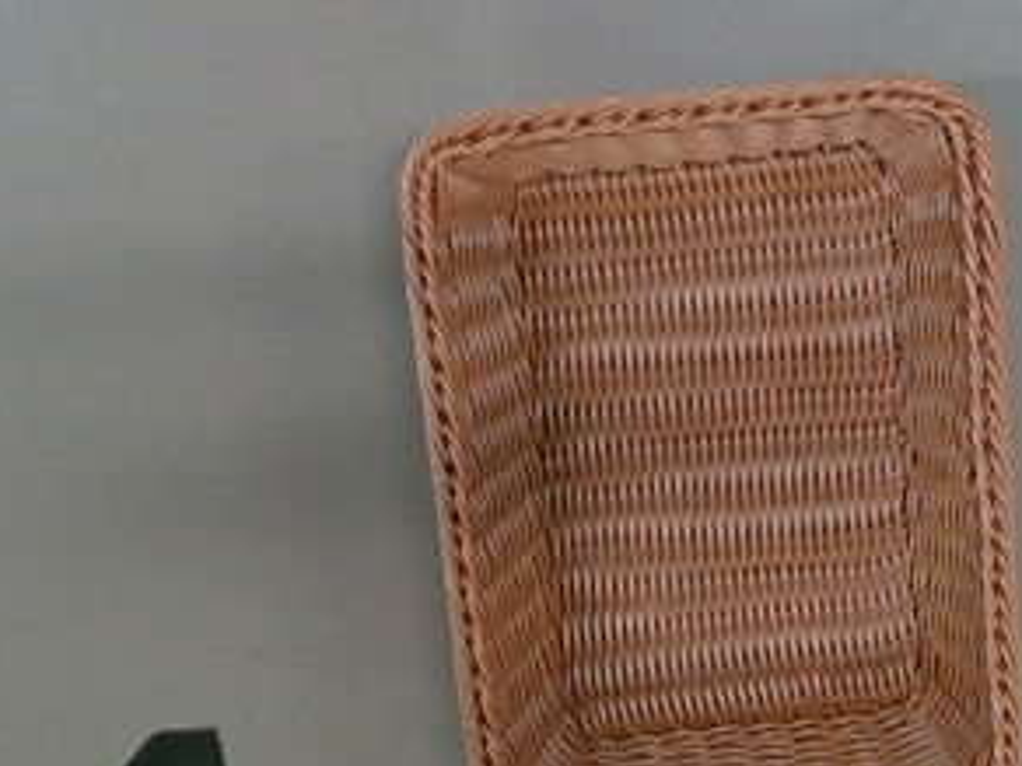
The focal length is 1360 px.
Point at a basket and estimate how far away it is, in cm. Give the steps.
Position in the image: (705, 316)
Edge pixels: (439, 498), (1007, 453)
Apparent span = √((1007 − 439)² + (498 − 453)²) = 570 px
Physical span ≈ 24.3 cm
Distance = focal length × physical span / apparent span = 1360 × 24.3 / 570 = 58.0 cm
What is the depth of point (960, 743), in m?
0.631
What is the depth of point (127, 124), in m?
0.620
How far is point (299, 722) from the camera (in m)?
0.663
